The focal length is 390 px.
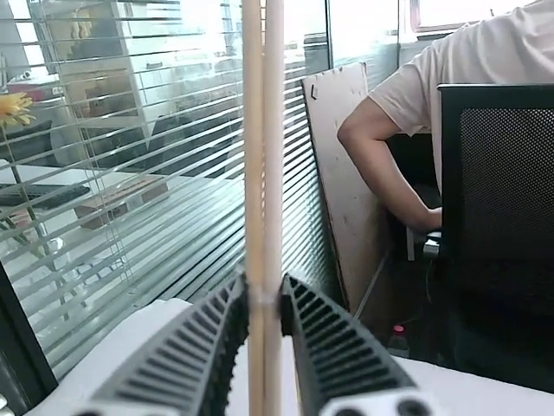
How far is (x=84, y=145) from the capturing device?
1.595 ft

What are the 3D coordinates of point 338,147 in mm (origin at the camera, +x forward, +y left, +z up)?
(1148, -204, 165)

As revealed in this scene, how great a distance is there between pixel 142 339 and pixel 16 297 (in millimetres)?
150

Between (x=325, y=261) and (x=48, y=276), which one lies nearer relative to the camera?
(x=48, y=276)

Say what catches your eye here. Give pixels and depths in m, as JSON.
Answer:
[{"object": "black chair", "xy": [502, 217], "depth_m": 0.659}]

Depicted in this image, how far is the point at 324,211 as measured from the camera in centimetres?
110.3

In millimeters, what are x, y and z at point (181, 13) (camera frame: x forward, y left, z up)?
(617, 137, 298)

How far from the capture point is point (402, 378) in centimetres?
8.5

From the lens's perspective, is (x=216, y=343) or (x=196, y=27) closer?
(x=216, y=343)

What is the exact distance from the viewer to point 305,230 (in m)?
1.016

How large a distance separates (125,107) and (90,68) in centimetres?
6.5

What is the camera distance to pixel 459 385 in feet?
1.209

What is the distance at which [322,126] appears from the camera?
1.060 metres

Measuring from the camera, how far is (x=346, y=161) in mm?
1196

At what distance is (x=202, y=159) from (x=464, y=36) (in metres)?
0.514

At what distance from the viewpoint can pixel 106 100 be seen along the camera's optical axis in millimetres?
511

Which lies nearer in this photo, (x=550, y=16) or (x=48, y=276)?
(x=48, y=276)

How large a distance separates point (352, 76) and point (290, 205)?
55.6 centimetres
